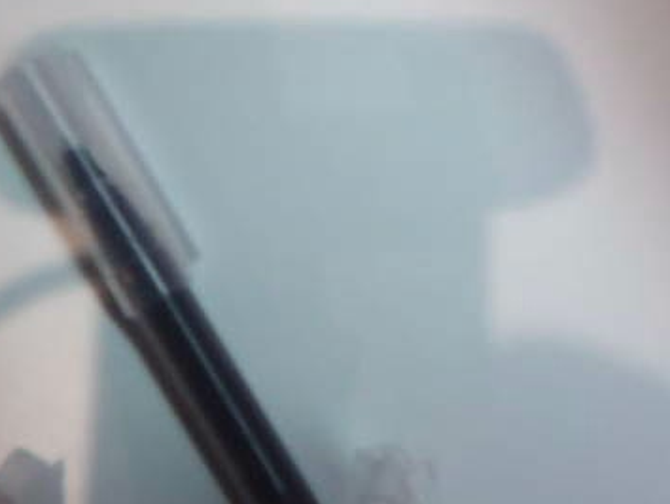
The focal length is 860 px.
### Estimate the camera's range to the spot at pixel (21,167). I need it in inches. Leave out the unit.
5.0

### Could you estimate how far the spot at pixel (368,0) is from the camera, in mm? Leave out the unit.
136

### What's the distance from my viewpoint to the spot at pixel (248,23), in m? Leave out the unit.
0.133

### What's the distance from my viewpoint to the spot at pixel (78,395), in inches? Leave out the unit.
5.0

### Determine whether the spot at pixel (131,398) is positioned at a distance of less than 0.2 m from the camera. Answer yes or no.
Yes.

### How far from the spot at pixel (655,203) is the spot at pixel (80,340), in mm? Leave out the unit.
91

